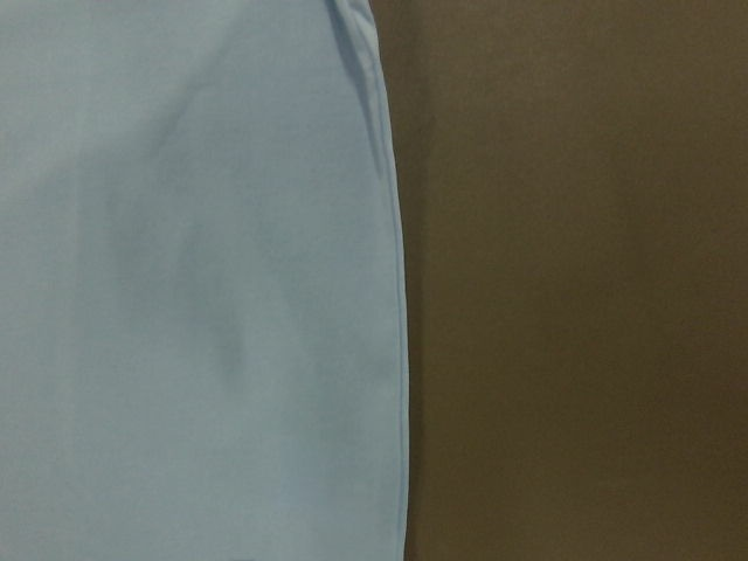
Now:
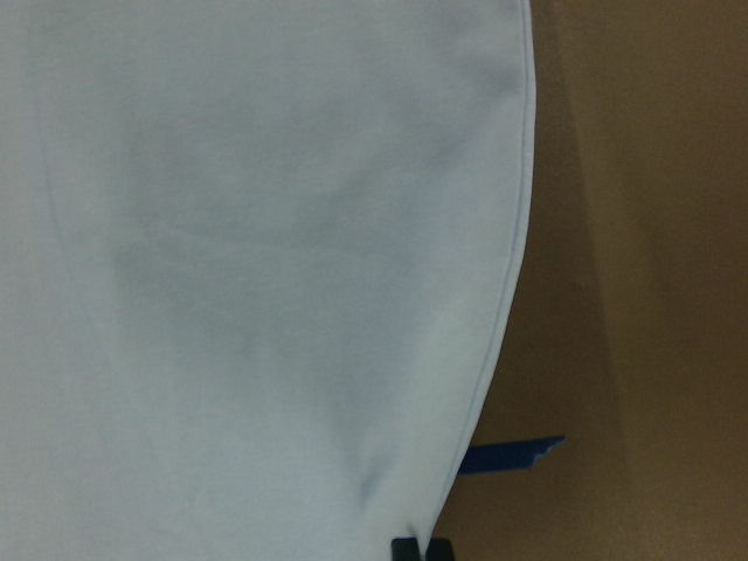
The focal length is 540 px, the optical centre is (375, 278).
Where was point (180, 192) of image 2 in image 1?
[88, 430]
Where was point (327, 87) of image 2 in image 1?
[227, 344]
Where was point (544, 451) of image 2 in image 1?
out of view
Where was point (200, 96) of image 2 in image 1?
[112, 343]
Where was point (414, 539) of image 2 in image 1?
out of view
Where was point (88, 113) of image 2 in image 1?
[11, 349]
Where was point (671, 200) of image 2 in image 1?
[527, 475]
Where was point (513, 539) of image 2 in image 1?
out of view
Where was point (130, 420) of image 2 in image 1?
out of view
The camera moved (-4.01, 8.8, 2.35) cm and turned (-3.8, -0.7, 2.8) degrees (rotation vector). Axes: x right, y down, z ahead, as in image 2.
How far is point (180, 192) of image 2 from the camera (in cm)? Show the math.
Match in image 1: (88, 430)
Lens distortion: small
With the camera's turn undone = (88, 430) rotated by (3.8, 0.7, -2.8) degrees = (108, 404)
Shift in y = 404 - 192 = 212 px
Pixels from centre = 404 - 278 = 126 px
Depth = (focal length * move down - pixels from centre * move ahead) / shift = (540 * 8.8 - 126 * 2.35) / 212 = (4752 - 296.1) / 212 = 4455.9 / 212 = 21.0 cm
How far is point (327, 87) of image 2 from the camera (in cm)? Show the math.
Match in image 1: (227, 344)
Lens distortion: small
With the camera's turn undone = (227, 344) rotated by (3.8, 0.7, -2.8) degrees = (237, 315)
Shift in y = 315 - 87 = 228 px
Pixels from centre = 315 - 278 = 37 px
Depth = (focal length * move down - pixels from centre * move ahead) / shift = (540 * 8.8 - 37 * 2.35) / 228 = (4752 - 86.95) / 228 = 4665.05 / 228 = 20.5 cm
